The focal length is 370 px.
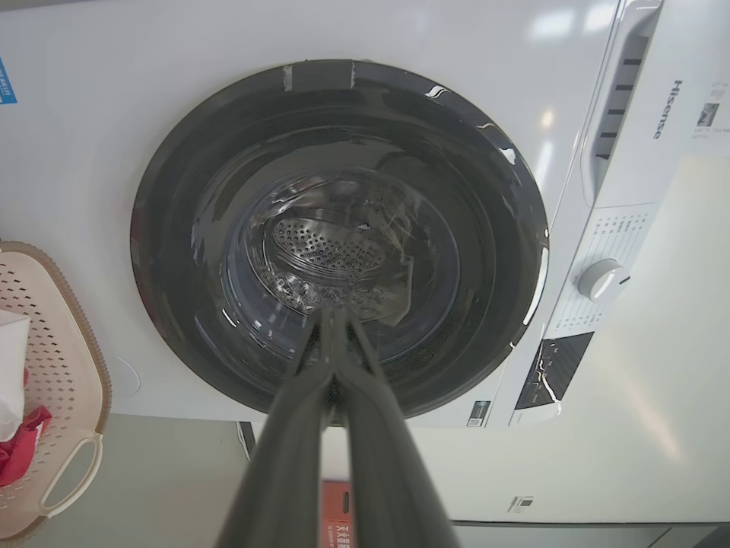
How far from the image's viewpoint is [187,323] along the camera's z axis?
1.574 ft

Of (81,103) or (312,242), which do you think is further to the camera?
(312,242)

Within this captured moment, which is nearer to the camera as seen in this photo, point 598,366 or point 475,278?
point 475,278

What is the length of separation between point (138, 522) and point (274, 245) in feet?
2.57

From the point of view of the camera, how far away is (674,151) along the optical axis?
0.41 metres

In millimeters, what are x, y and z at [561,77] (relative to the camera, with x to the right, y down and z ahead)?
(188, -189, 357)

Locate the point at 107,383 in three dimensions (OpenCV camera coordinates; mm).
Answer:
(-369, 159, 502)

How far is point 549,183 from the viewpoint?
0.42 m

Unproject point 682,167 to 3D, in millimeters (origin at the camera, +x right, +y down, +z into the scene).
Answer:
(383, -128, 457)

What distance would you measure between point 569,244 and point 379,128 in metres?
0.28

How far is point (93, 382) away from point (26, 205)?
0.26 meters

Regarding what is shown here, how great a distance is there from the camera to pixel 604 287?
0.50 meters

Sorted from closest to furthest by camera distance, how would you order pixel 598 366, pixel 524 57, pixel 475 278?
pixel 524 57
pixel 475 278
pixel 598 366

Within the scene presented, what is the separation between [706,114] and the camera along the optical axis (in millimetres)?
394

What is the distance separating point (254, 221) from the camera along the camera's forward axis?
46.1 centimetres

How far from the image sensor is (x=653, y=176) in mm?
428

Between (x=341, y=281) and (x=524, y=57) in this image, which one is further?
(x=341, y=281)

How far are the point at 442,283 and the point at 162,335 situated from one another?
1.261 feet

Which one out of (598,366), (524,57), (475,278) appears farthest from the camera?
(598,366)

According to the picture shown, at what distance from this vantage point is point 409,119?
0.36 m

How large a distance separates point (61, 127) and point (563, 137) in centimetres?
53.4

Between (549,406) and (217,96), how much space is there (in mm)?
682

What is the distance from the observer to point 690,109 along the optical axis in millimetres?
388
